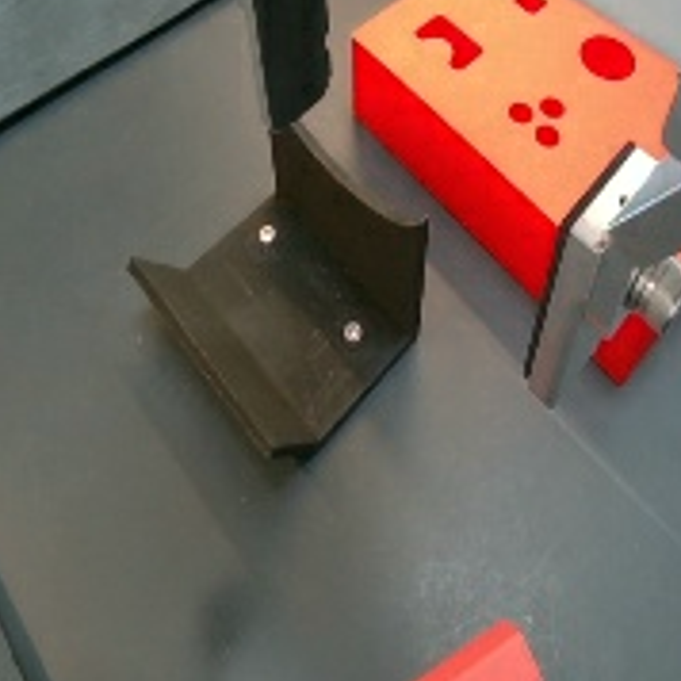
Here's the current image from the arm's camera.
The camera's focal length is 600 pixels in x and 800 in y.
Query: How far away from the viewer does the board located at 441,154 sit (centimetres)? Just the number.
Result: 36
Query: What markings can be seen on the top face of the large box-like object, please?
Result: Red round and irregular shapes
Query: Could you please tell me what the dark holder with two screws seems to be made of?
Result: Black plastic
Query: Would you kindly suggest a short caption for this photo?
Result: Black holder beside an orange-red block
